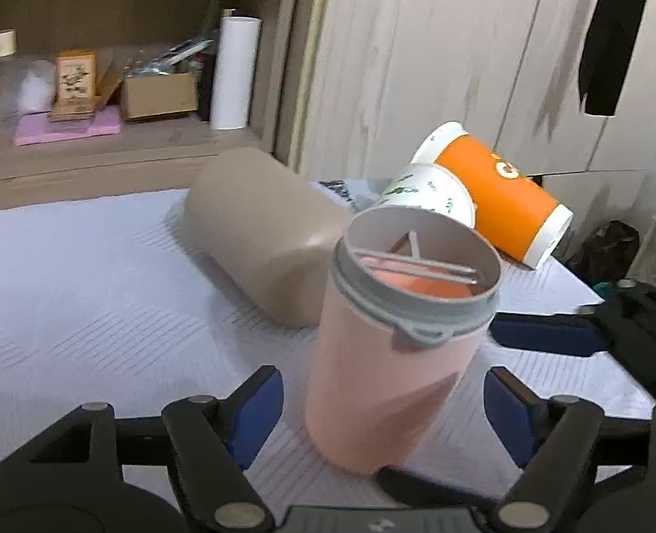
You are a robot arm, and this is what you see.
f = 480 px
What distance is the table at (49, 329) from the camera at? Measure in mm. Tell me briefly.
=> 249 millimetres, roughly.
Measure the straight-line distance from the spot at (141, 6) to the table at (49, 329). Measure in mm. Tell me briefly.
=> Roughly 714 millimetres in a straight line.
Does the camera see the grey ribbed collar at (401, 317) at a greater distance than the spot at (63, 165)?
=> no
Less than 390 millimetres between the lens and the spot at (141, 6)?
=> no
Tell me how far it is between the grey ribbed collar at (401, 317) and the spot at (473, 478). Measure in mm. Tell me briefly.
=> They're about 122 millimetres apart.
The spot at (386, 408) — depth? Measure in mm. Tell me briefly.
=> Close to 172 millimetres.
